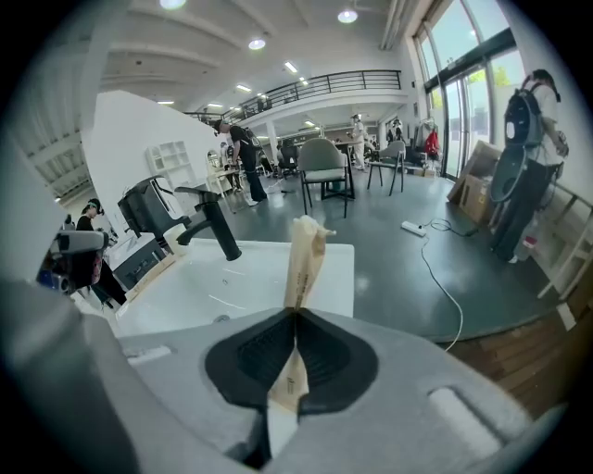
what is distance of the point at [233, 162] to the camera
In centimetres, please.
195 centimeters

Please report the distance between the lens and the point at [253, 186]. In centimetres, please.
230 centimeters

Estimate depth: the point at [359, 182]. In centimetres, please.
253 centimeters

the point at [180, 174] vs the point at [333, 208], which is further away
the point at [180, 174]

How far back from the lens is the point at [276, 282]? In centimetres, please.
27 centimeters

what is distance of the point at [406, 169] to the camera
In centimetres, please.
284 centimeters

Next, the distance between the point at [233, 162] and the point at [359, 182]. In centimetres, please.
232 centimeters

